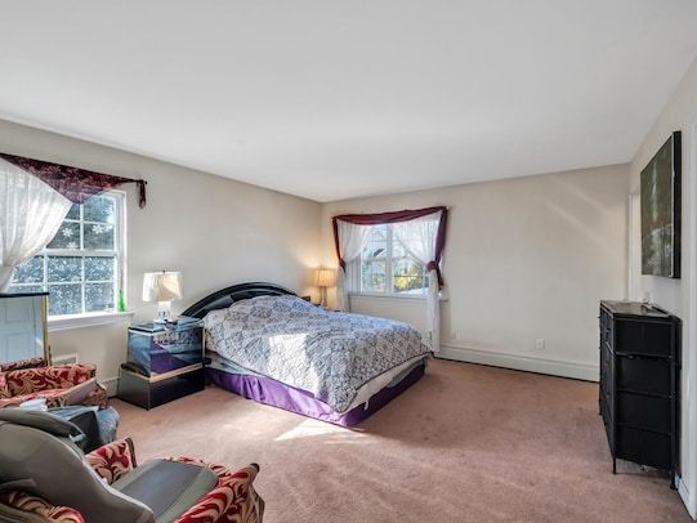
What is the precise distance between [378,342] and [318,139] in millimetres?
1873

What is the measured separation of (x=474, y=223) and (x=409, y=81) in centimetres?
273

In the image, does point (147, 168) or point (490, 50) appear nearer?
point (490, 50)

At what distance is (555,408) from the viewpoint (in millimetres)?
2942

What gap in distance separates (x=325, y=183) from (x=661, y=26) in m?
3.44

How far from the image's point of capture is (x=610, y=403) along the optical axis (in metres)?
2.14

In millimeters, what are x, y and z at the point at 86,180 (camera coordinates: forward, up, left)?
(3047, 700, 2271)

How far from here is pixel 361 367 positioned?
2.78 m

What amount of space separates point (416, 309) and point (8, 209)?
4.29 meters

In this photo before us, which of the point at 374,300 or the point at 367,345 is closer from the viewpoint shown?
the point at 367,345

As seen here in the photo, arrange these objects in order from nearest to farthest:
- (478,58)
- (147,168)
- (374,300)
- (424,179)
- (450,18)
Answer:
(450,18) → (478,58) → (147,168) → (424,179) → (374,300)

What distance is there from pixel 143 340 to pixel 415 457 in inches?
98.9

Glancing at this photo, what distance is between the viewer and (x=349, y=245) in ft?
17.7

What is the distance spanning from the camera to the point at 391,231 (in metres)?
5.12

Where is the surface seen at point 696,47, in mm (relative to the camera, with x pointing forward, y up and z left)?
(1657, 1078, -1751)

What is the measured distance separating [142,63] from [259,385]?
260 cm

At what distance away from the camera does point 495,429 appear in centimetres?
261

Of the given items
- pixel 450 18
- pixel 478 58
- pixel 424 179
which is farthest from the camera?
pixel 424 179

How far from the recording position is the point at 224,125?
106 inches

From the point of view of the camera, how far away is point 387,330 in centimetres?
336

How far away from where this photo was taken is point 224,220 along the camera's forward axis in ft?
13.9

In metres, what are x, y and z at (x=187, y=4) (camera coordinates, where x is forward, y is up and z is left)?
(1.46, 1.08, 0.67)

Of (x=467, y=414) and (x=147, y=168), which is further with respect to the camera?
(x=147, y=168)
